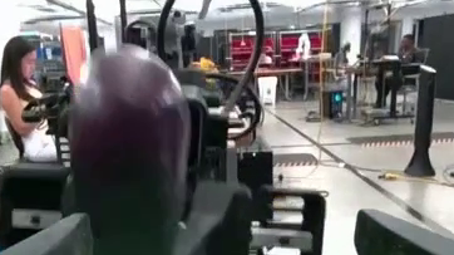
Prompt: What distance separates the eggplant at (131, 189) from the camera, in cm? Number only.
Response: 13.7

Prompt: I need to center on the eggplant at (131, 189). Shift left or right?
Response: left

